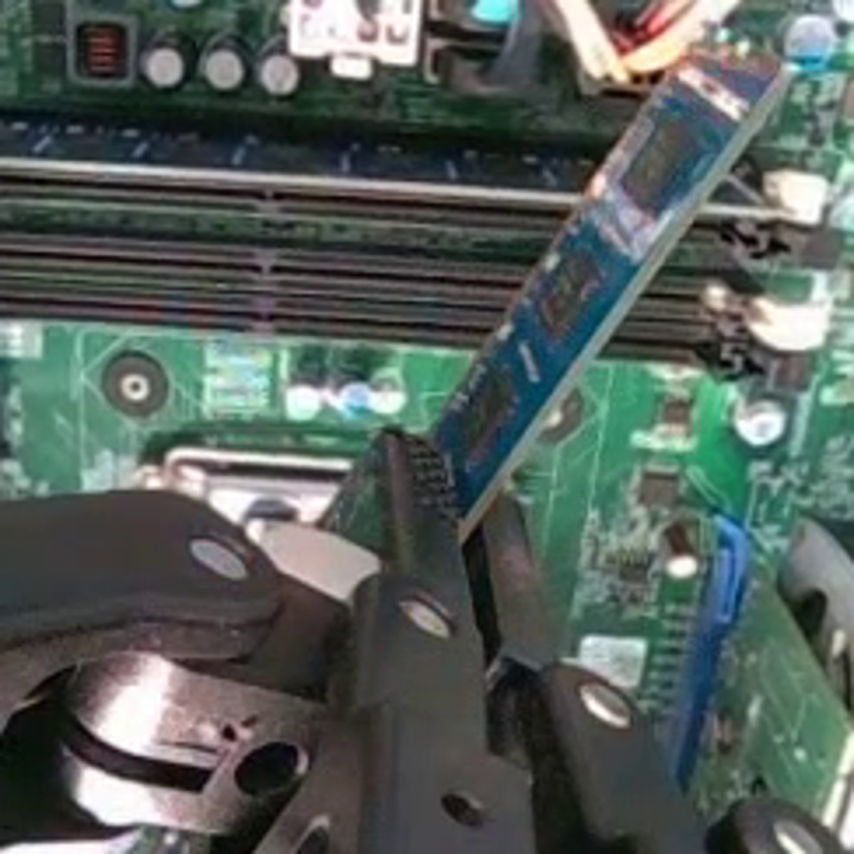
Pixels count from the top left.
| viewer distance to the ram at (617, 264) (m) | 0.153 |
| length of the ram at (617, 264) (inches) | 2.2 |
